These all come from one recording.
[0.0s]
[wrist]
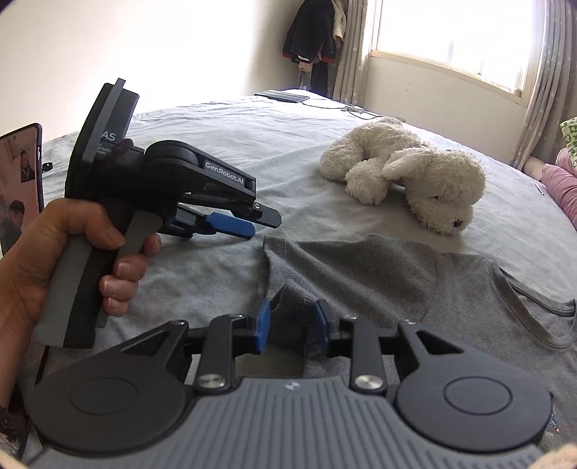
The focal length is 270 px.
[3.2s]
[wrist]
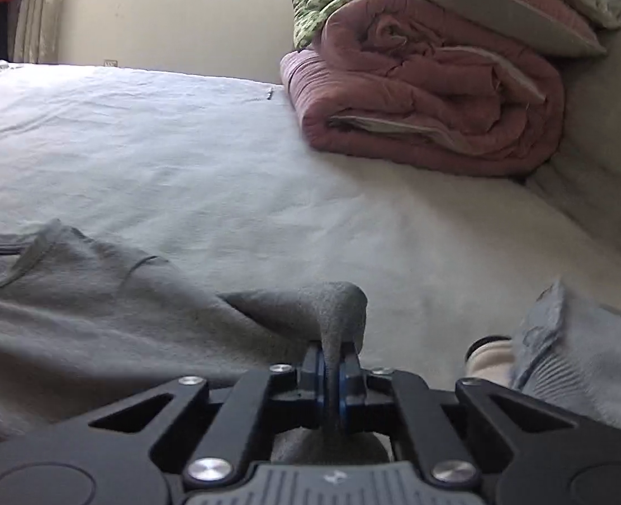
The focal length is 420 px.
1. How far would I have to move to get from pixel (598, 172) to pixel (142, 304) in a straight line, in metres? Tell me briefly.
Straight line: 0.734 metres.
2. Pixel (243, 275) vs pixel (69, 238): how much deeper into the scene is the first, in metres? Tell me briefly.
Around 0.064 metres, I think.
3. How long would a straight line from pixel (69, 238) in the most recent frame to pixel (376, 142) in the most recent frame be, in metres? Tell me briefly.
About 0.530 metres apart.
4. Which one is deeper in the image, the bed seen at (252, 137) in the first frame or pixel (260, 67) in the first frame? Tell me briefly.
Pixel (260, 67) in the first frame is more distant.
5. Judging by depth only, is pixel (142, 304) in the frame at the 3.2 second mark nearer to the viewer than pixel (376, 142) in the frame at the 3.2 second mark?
yes
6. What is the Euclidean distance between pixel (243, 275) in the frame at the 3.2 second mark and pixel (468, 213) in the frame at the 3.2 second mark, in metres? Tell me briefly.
0.346 metres
